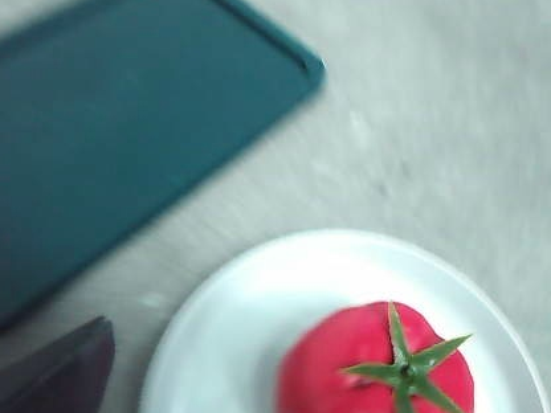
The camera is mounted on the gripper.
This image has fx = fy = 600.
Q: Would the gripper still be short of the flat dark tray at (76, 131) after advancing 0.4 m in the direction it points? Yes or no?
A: no
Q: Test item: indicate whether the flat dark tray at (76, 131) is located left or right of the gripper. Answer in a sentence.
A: Compared with the jaws, the flat dark tray at (76, 131) is off to the left.
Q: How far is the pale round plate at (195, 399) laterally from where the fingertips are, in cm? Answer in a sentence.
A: To be in line with the pale round plate at (195, 399), the fingertips should slide 6.6 cm left.
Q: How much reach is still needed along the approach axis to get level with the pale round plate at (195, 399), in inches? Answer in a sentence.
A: Ignoring sideways offset, the pale round plate at (195, 399) is ahead of the fingertips along the gripper's axis by 4.7 in.
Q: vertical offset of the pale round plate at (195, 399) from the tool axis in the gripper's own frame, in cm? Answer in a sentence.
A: The gripper's vertical error to the pale round plate at (195, 399), expressed in its own frame, is 11.6 cm down.
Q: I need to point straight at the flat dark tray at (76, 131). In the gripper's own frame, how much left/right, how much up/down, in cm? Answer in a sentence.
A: Aligning the claw with the flat dark tray at (76, 131) in the tool frame takes 15.3 cm left and 2.2 cm down.
